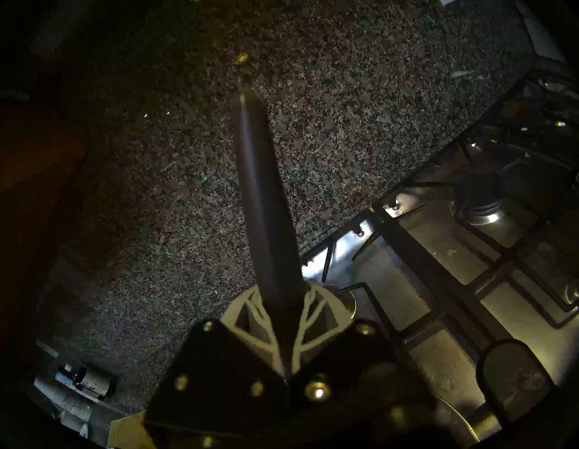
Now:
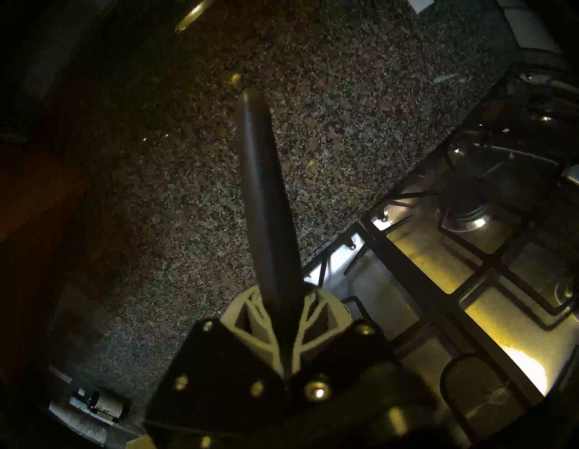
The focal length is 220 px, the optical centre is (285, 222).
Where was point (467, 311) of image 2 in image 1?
[482, 303]
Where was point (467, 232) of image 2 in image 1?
[482, 225]
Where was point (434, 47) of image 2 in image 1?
[457, 40]
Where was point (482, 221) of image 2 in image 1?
[496, 216]
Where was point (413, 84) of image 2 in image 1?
[435, 74]
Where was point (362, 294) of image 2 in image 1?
[371, 281]
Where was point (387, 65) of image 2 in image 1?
[411, 50]
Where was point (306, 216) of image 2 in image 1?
[315, 199]
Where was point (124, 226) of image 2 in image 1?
[122, 195]
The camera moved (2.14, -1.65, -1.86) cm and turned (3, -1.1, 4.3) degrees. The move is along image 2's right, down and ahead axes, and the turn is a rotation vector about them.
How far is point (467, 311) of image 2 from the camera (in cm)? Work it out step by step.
In image 1: (482, 303)
Lens distortion: too large to triangulate
Depth: about 23.0 cm
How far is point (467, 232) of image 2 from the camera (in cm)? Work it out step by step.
In image 1: (482, 225)
Lens distortion: too large to triangulate
Depth: about 27.2 cm
